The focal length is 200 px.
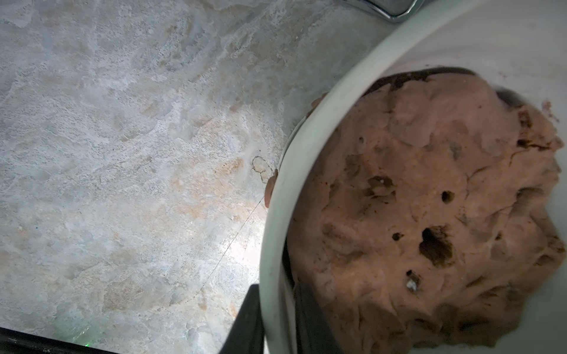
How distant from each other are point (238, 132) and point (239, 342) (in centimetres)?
19.8

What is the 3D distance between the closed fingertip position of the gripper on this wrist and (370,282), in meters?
0.05

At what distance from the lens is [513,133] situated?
9.8cm

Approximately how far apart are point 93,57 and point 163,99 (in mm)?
85

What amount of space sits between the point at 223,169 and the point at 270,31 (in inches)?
5.95

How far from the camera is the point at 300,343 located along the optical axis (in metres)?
0.07

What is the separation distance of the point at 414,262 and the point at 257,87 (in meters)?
0.20

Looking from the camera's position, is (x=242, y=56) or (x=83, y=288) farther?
(x=83, y=288)

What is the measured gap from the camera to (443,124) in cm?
9.6

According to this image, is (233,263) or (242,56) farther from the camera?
(233,263)

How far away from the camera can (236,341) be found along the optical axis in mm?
62

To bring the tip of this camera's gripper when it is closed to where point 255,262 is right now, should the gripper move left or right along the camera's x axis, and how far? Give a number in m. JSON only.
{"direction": "left", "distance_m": 0.033}

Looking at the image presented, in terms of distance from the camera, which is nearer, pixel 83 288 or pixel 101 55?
pixel 101 55

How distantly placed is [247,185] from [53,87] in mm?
239

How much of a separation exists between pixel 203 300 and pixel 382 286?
0.24 metres

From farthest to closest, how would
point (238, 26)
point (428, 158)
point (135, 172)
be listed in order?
1. point (135, 172)
2. point (238, 26)
3. point (428, 158)

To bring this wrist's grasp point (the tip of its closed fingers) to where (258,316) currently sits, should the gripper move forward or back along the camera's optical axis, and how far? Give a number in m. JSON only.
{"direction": "back", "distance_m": 0.022}

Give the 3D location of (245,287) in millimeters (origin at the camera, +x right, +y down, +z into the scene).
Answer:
(-46, 132, 259)

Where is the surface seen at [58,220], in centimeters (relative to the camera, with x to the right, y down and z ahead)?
(-27.5, 4.7, 24.5)

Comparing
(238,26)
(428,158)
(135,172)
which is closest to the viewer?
(428,158)

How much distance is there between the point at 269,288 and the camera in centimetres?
7.4

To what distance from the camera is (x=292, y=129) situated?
0.23 meters

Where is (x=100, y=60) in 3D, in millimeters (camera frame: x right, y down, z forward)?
(-198, -123, 218)

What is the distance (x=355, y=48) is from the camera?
21.6cm

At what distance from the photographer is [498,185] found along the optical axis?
103 millimetres

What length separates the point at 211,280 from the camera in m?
0.26

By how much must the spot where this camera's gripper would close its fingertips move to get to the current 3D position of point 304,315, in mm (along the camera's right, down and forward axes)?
(8, -4, -23)
